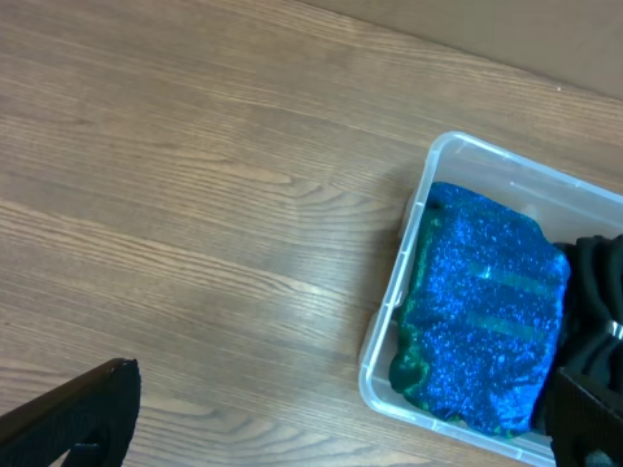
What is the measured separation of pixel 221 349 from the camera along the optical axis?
488 millimetres

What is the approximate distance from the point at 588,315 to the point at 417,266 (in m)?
0.18

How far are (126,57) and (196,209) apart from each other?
0.735ft

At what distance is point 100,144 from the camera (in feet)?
1.74

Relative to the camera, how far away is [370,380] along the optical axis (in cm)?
35.7

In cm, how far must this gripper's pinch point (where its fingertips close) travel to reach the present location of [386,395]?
30.2

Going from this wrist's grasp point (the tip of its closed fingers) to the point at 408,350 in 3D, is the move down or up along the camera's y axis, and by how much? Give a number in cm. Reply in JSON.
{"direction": "down", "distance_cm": 7.4}

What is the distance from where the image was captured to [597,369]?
371mm

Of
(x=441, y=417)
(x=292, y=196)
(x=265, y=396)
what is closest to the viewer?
(x=441, y=417)

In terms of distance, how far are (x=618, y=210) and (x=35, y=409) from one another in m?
0.51

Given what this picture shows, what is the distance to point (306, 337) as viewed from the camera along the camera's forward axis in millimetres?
494

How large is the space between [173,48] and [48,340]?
385mm

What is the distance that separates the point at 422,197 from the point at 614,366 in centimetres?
24.0

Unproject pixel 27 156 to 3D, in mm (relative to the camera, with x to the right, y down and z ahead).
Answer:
(-337, -92, 524)

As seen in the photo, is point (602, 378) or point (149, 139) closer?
point (602, 378)

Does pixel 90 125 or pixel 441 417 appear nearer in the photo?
pixel 441 417

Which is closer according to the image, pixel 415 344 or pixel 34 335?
pixel 415 344

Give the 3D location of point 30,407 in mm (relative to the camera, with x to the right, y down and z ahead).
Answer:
(-46, 29, 72)

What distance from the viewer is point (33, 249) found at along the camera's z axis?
1.645ft

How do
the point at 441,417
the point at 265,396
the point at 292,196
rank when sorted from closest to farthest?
the point at 441,417 < the point at 265,396 < the point at 292,196

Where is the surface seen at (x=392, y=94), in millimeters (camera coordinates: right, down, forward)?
(111, -190, 568)

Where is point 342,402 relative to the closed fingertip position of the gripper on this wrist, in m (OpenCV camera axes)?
(0.030, 0.161, 0.387)

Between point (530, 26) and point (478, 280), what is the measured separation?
36.3 centimetres

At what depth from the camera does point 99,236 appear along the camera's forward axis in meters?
0.51

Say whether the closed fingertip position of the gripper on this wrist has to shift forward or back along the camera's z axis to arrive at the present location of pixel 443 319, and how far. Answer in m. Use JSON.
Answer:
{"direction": "forward", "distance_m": 0.281}

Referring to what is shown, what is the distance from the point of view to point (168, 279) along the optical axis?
501mm

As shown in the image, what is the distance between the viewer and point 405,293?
0.41 m
